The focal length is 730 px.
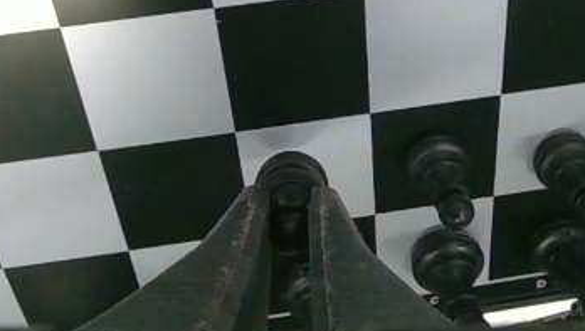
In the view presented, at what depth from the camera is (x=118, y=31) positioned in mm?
150

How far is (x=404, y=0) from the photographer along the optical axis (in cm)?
15.2

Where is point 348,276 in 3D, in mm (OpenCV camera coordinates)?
(7, 14, 95)

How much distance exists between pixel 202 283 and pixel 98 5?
2.98 inches

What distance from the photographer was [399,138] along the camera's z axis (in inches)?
6.87

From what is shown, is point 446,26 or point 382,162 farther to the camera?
point 382,162

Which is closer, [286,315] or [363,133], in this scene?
[363,133]

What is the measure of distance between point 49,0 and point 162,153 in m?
0.043

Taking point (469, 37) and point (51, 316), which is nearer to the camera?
point (469, 37)

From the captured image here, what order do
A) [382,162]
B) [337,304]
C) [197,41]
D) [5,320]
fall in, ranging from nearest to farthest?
1. [337,304]
2. [197,41]
3. [382,162]
4. [5,320]

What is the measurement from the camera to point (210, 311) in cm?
8.5

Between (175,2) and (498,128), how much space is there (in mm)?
83

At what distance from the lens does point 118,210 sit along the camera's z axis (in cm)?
17.9

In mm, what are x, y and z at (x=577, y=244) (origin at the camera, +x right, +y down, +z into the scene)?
(76, 21, 193)

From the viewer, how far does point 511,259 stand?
20.4 centimetres

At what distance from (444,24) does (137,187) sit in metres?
0.081

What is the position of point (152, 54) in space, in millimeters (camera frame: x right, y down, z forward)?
(-30, -24, 154)

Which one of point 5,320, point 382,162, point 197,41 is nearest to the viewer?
point 197,41

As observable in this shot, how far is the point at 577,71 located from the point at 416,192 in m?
0.049

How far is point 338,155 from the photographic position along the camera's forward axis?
17.5cm

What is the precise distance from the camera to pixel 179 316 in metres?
0.083

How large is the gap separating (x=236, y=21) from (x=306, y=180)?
3.7 centimetres

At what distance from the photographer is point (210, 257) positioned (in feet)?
0.343
